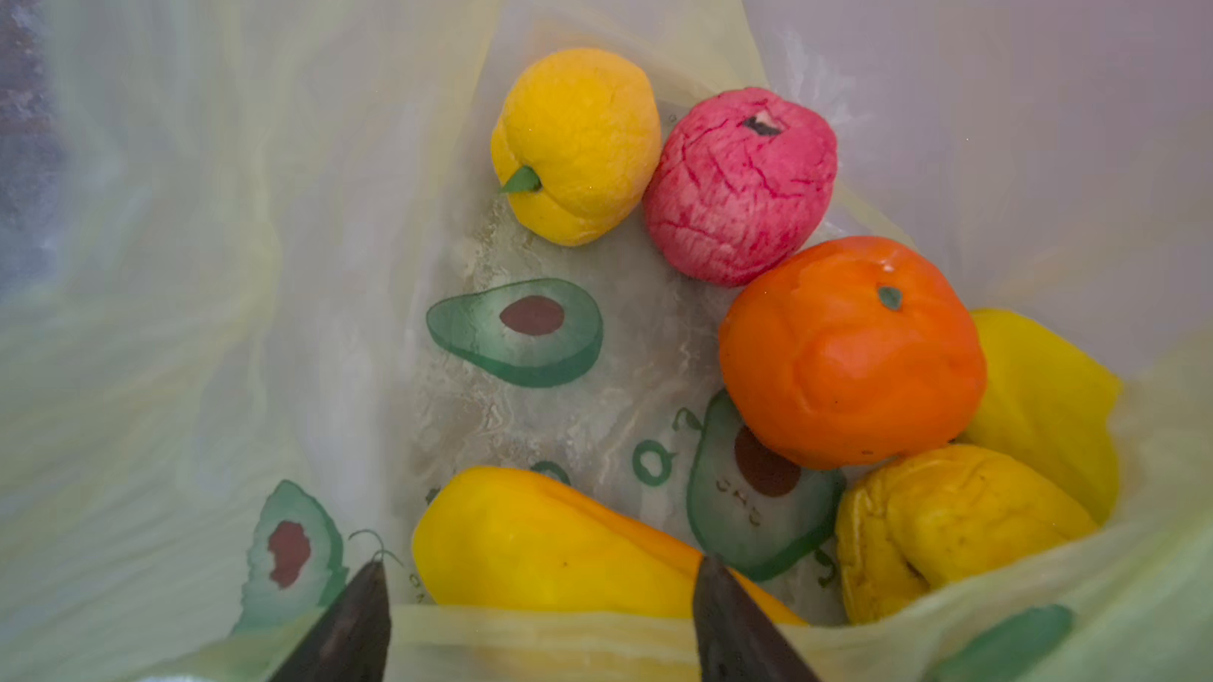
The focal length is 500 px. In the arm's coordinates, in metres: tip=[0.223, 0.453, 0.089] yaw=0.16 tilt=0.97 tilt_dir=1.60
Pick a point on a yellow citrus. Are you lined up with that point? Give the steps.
Yellow citrus: at (573, 142)
Where the gripper would land if it went straight down: (506, 587)
Gap right in the image ≈ 0.018 m
Gap up in the image ≈ 0.125 m
Image right, in the arm's axes = (cos(yaw), sin(yaw)) = (cos(0.16), sin(0.16)) = (0.987, 0.159)
Image up, in the arm's axes = (-sin(yaw), cos(yaw)) = (-0.159, 0.987)
Move = gap right × image right + gap up × image up = 0.018 × (0.987, 0.159) + 0.125 × (-0.159, 0.987) = (-0.002, 0.126) m
Goal = tip + move = (0.223, 0.453) + (-0.002, 0.126) = (0.221, 0.579) m
Length of the move = √((-0.002)² + 0.126²) = 0.126 m
Lined up (within 0.02 m)? 0.126 ≥ 0.02, so no
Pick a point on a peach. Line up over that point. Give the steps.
Peach: at (957, 522)
Where the gripper would land if it went straight down: (506, 587)
Gap right in the image ≈ 0.124 m
Gap up in the image ≈ 0.013 m
Image right, in the arm's axes = (cos(yaw), sin(yaw)) = (cos(0.16), sin(0.16)) = (0.987, 0.159)
Image up, in the arm's axes = (-sin(yaw), cos(yaw)) = (-0.159, 0.987)
Move = gap right × image right + gap up × image up = 0.124 × (0.987, 0.159) + 0.013 × (-0.159, 0.987) = (0.120, 0.033) m
Goal = tip + move = (0.223, 0.453) + (0.120, 0.033) = (0.343, 0.486) m
Length of the move = √(0.120² + 0.033²) = 0.124 m
Lined up already (within 0.02 m)? 0.124 ≥ 0.02, so no
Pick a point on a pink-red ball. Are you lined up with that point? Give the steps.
Pink-red ball: at (739, 185)
Where the gripper would land if it went straight down: (506, 587)
Gap right in the image ≈ 0.076 m
Gap up in the image ≈ 0.114 m
Image right, in the arm's axes = (cos(yaw), sin(yaw)) = (cos(0.16), sin(0.16)) = (0.987, 0.159)
Image up, in the arm's axes = (-sin(yaw), cos(yaw)) = (-0.159, 0.987)
Move = gap right × image right + gap up × image up = 0.076 × (0.987, 0.159) + 0.114 × (-0.159, 0.987) = (0.057, 0.125) m
Goal = tip + move = (0.223, 0.453) + (0.057, 0.125) = (0.280, 0.578) m
Length of the move = √(0.057² + 0.125²) = 0.137 m
Lined up (within 0.02 m)? 0.137 ≥ 0.02, so no
